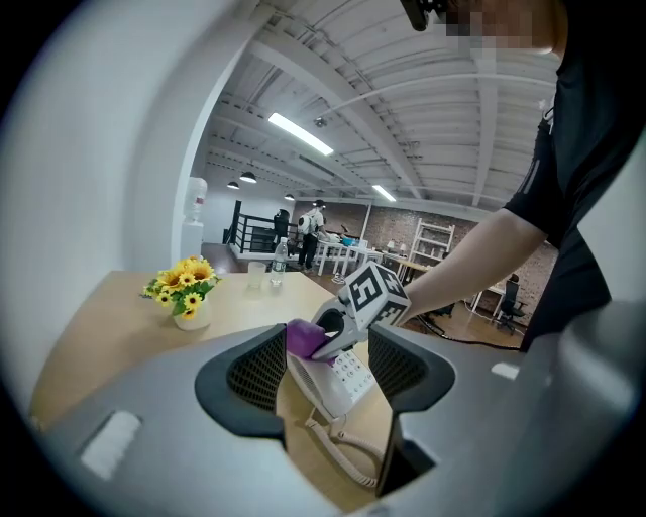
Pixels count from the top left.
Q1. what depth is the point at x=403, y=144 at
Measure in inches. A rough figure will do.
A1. It's 92 inches away.

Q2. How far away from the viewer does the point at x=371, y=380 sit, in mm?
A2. Around 288 millimeters.

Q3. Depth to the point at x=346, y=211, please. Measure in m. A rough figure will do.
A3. That's 6.12 meters.

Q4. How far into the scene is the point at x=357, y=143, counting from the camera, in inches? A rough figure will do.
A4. I'd say 109 inches.

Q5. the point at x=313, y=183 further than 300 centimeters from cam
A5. Yes

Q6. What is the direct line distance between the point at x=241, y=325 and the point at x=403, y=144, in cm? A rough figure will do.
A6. Roughly 348 centimeters.

